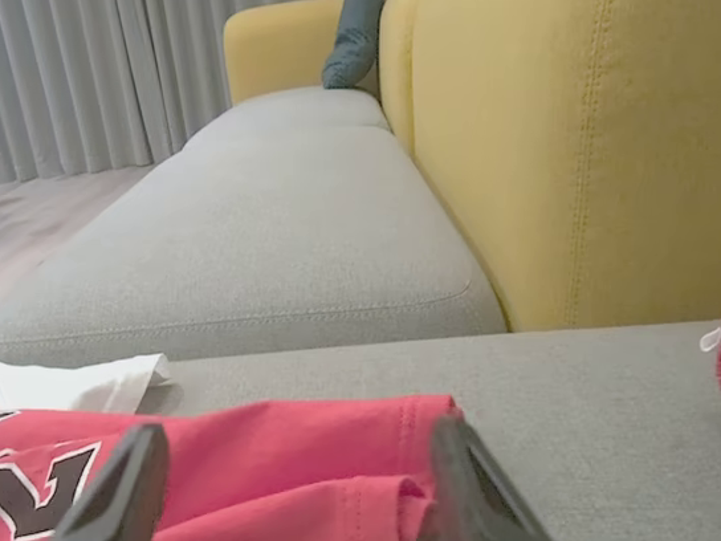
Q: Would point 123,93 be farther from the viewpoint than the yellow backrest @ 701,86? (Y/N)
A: Y.
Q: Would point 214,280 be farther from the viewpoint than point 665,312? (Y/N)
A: Y.
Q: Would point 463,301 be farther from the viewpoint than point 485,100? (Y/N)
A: N.
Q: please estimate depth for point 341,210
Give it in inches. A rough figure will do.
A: Roughly 33 in.
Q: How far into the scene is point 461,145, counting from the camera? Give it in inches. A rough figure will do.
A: Point 461,145 sits about 37 in away.
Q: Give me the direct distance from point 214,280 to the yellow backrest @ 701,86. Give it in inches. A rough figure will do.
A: Roughly 17 in.
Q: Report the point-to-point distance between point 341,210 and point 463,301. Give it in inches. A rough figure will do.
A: That's roughly 10 in.
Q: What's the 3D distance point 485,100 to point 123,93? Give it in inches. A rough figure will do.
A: 134 in or so.
